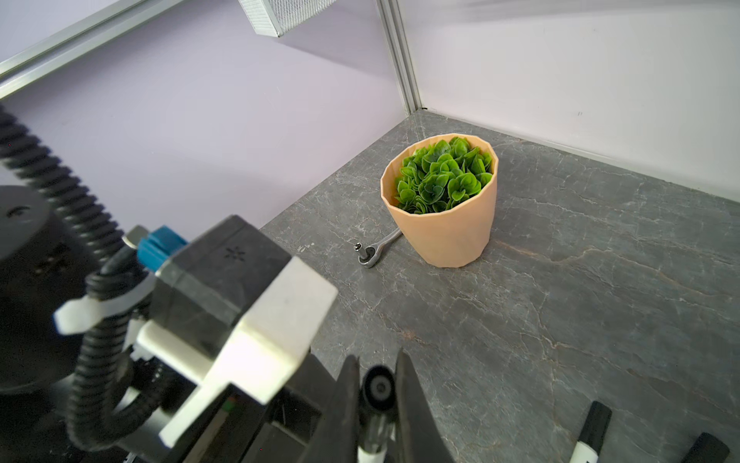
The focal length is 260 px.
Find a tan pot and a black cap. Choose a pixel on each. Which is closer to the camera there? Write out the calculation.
Tan pot: pixel (448, 237), depth ≈ 29.2 cm
Black cap: pixel (599, 413), depth ≈ 21.4 cm
Depths: 21.4 < 29.2
Closer to the camera: black cap
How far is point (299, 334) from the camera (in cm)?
7.6
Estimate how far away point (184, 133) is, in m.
0.485
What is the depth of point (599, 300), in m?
0.272
